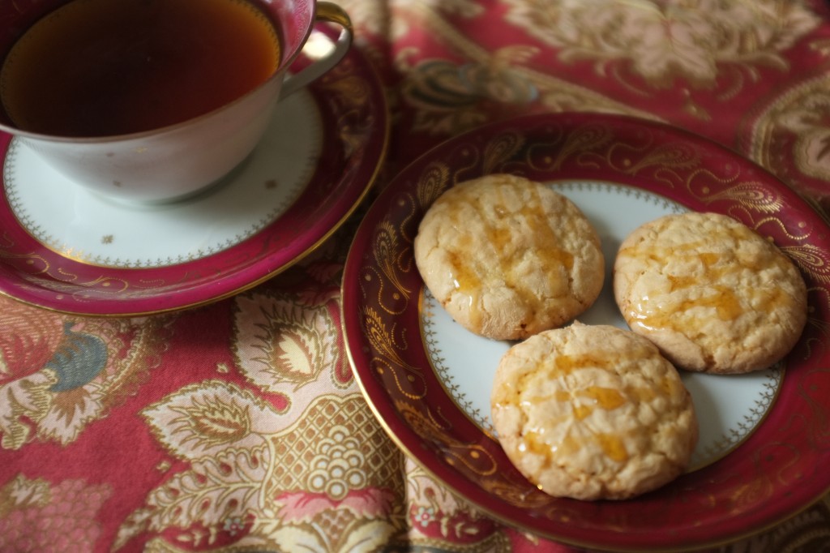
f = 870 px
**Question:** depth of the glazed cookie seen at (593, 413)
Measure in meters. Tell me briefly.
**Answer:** The glazed cookie seen at (593, 413) appears at a camera distance of 0.257 m.

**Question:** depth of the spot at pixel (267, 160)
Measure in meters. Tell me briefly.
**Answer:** The spot at pixel (267, 160) appears at a camera distance of 0.326 m.

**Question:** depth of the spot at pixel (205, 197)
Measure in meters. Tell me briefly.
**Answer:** The spot at pixel (205, 197) appears at a camera distance of 0.315 m.

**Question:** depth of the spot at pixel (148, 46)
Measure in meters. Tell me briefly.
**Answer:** The spot at pixel (148, 46) appears at a camera distance of 0.320 m.

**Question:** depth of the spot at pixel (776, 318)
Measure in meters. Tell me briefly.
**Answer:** The spot at pixel (776, 318) appears at a camera distance of 0.282 m.

